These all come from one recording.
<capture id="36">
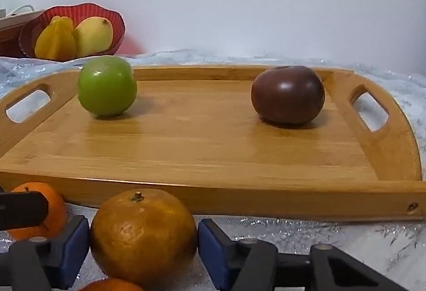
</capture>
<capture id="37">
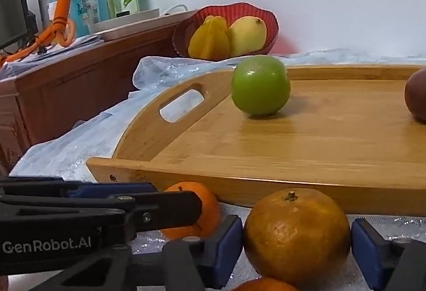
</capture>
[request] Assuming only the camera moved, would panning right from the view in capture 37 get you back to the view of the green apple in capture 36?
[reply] yes
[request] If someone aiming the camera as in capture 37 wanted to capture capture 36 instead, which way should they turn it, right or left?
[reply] right
